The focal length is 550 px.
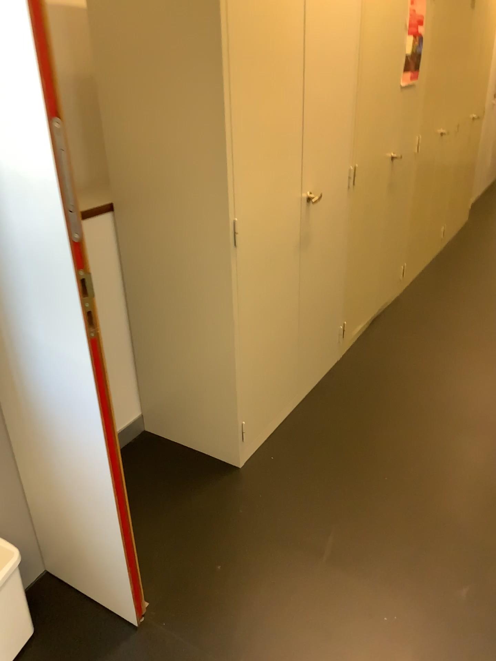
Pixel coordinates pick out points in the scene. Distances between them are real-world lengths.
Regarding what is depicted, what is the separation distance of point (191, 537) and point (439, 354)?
1.71 metres

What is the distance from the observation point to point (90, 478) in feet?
4.58

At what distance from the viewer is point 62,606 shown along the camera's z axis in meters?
1.64

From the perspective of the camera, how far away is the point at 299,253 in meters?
2.23

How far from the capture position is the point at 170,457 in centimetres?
225

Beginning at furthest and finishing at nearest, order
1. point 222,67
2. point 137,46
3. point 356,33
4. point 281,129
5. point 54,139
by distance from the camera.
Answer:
1. point 356,33
2. point 281,129
3. point 137,46
4. point 222,67
5. point 54,139

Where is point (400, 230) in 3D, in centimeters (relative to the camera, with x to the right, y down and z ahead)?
(96, -58, 343)

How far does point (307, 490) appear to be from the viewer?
2045 millimetres

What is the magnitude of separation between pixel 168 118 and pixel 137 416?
1252 millimetres

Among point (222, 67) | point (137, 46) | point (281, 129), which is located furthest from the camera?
point (281, 129)

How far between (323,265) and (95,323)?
56.6 inches

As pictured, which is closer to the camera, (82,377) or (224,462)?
(82,377)

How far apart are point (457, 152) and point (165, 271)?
3.36 m

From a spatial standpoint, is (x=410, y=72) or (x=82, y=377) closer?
(x=82, y=377)

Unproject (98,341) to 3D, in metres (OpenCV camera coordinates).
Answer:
(-0.34, 0.04, 1.24)

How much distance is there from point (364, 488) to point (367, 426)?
1.25 ft

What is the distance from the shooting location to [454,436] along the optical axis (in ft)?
7.53

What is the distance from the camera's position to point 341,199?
2.49 m

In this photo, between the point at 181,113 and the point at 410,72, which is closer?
the point at 181,113

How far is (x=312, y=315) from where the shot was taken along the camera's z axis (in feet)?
8.18

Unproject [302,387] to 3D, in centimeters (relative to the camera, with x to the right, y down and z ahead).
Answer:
(26, 30, 258)

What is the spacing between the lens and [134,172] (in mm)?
1862

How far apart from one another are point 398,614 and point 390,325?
192 cm
